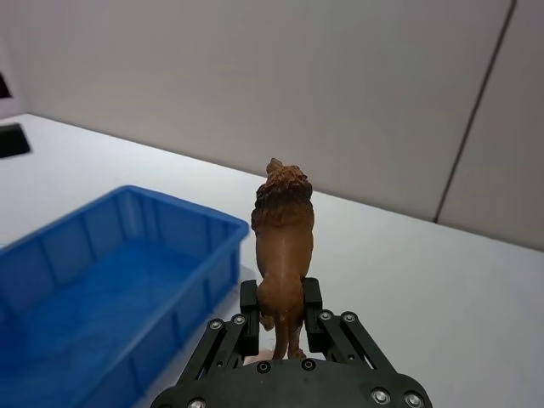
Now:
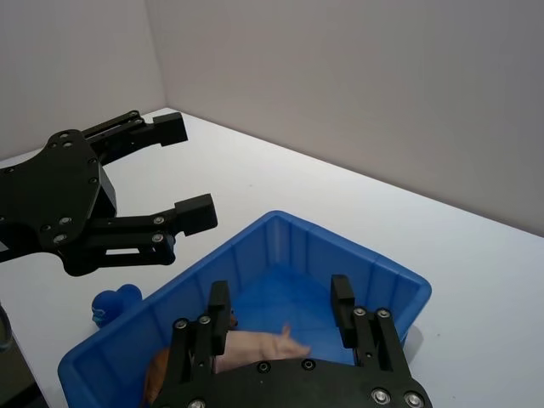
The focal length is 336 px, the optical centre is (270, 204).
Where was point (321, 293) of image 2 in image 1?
[173, 255]
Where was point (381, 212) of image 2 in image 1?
[233, 191]
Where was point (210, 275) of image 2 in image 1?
[58, 242]
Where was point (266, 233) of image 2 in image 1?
[119, 207]
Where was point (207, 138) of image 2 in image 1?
[72, 142]
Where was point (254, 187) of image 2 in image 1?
[118, 180]
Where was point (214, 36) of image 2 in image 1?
[71, 42]
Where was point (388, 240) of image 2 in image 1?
[237, 211]
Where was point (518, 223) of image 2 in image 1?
[337, 191]
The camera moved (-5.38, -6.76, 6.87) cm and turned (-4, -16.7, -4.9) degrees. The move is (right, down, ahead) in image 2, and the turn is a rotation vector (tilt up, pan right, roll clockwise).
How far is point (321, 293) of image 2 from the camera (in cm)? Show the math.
Match in image 1: (173, 255)
Lens distortion: small
With the camera's turn undone = (173, 255) rotated by (4, 16.7, 4.9) degrees = (271, 226)
Parallax in y = 226 − 293 = -67 px
Pixels from centre = 226 − 204 = 22 px
Depth = (focal length × move down − pixels from centre × move ahead) ÷ parallax = (336 × (-6.76) − 22 × 6.87) ÷ (-67) = (-2271.36 − 151.14) ÷ (-67) = -2422.5 ÷ (-67) = 36.2 cm
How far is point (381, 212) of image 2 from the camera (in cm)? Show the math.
Match in image 1: (233, 191)
Lens distortion: small
With the camera's turn undone = (233, 191) rotated by (4, 16.7, 4.9) degrees = (334, 168)
Parallax in x = 334 − 381 = -47 px
Pixels from centre = 334 − 270 = 64 px
Depth = (focal length × move right − pixels from centre × move ahead) ÷ parallax = (336 × (-5.38) − 64 × 6.87) ÷ (-47) = (-1807.68 − 439.68) ÷ (-47) = -2247.36 ÷ (-47) = 47.8 cm
